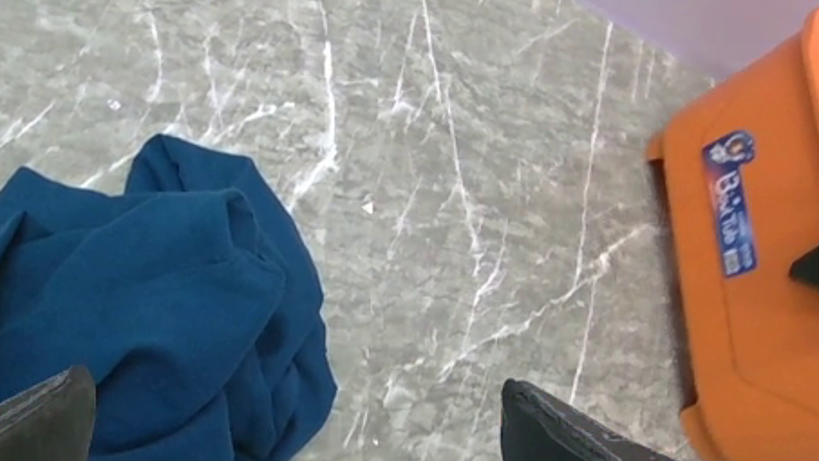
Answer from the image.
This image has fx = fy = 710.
please estimate depth for the blue cloth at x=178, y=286
Give it in cm. No need to be exact. Answer: 29
Does reaching the blue cloth mean moving the hand left or right? Answer: left
